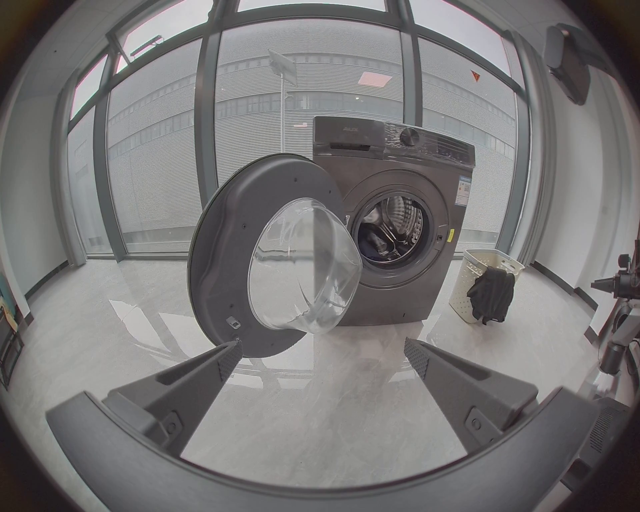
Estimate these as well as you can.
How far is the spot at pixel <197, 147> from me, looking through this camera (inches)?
36.1 in.
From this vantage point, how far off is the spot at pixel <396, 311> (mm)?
745 mm.
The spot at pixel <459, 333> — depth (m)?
0.699 m.
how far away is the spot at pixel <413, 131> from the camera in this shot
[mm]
420 mm.
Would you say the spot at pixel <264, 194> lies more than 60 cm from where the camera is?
No.
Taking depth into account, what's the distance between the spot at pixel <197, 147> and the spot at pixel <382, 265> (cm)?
136.3 cm.
